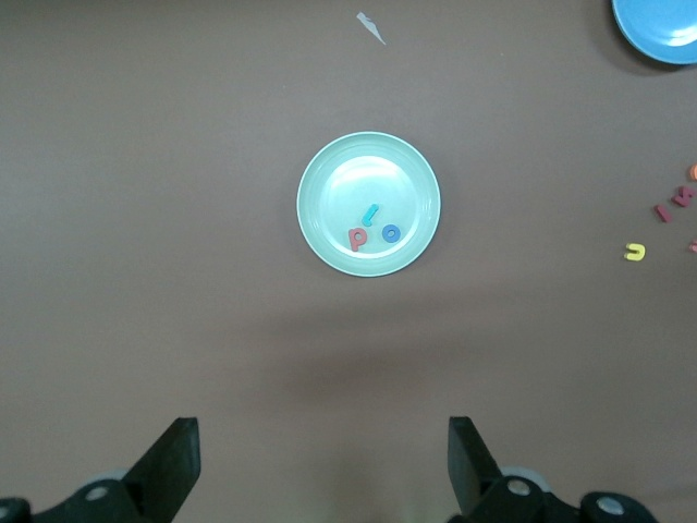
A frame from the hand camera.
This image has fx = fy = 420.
[request] distance camera the spot at pixel (382, 111)
I need it in mm. A rough figure will do. Just the number.
[reply] 586
[request] Checking: how far is the spot at pixel (541, 174) from the spot at pixel (527, 433)? I need it in mm. A rough figure will do. Just the number.
[reply] 394
[request] how about the spot at pixel (31, 107), is it farther than 300 mm from the camera
True or false?
[reply] True
[request] what is distance of the spot at pixel (307, 138) to the camera
I need it in mm. A rough figure will do. Just the number.
[reply] 594
[request] How far does the spot at pixel (541, 174) lie from the point of view of this shot? I need it in mm. A rough figure will do. Just the number.
[reply] 596
